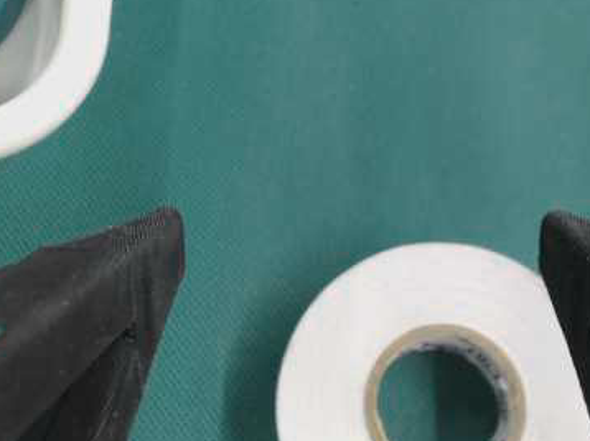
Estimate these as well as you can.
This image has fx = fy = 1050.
1. If you measured straight from the surface at (437,428) to the surface at (45,390) with a ruler, what would you get?
15.0 centimetres
2. I wonder if the surface at (437,428) is further away from the camera than the surface at (45,390).
yes
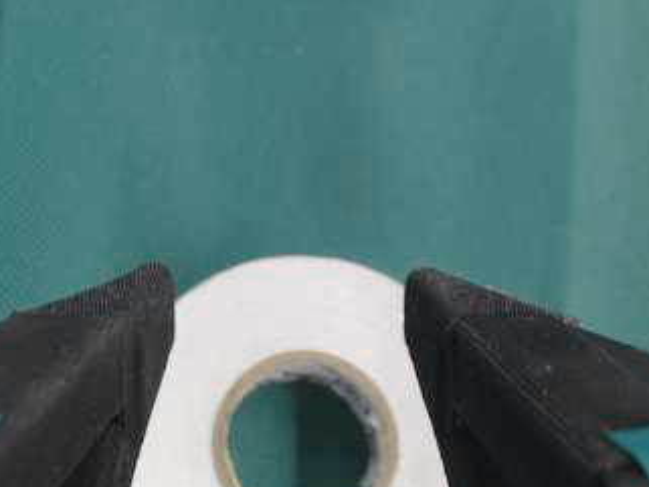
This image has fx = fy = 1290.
3. If you measured straight from the surface at (633,152) to the surface at (219,415) with a ruler, what would you get?
11.6 centimetres
